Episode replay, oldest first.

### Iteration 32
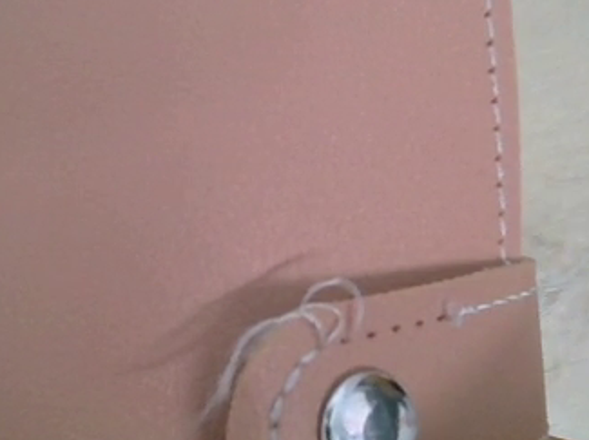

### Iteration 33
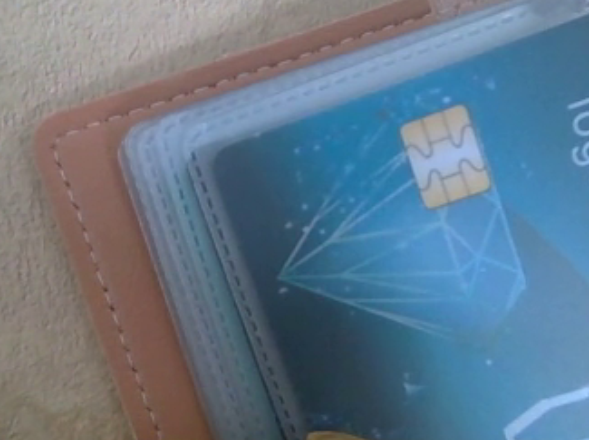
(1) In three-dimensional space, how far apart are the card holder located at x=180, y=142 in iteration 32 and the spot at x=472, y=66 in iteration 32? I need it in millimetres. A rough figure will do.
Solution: About 31 millimeters

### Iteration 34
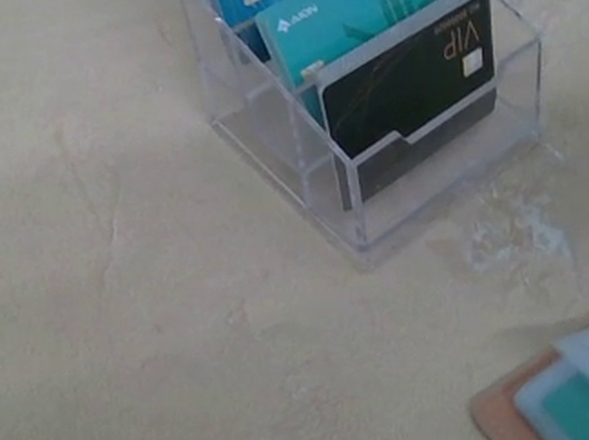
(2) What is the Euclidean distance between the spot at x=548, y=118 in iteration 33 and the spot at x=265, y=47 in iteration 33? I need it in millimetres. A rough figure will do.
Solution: About 40 millimeters
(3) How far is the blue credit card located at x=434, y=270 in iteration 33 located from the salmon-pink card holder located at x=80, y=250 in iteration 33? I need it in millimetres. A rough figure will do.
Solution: About 47 millimeters
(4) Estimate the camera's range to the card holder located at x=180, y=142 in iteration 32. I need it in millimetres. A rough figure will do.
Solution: About 58 millimeters
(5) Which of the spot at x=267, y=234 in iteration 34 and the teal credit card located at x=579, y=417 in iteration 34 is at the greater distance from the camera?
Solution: The spot at x=267, y=234 in iteration 34
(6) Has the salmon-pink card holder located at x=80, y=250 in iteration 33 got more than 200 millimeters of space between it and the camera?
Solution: Nope
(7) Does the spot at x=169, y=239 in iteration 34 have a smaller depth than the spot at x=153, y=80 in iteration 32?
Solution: Nope
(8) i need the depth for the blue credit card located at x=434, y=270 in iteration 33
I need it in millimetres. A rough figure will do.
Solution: About 94 millimeters
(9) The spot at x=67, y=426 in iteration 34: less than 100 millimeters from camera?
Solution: Nope
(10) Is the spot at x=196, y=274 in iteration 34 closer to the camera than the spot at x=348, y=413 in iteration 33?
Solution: Nope
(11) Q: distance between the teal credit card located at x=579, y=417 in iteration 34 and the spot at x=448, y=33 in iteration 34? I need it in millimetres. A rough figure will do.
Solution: About 143 millimeters
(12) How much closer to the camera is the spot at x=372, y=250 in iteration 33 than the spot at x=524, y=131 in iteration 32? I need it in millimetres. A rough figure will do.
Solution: 112 millimeters
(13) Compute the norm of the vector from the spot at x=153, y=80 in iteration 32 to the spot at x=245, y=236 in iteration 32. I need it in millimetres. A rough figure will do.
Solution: About 15 millimeters
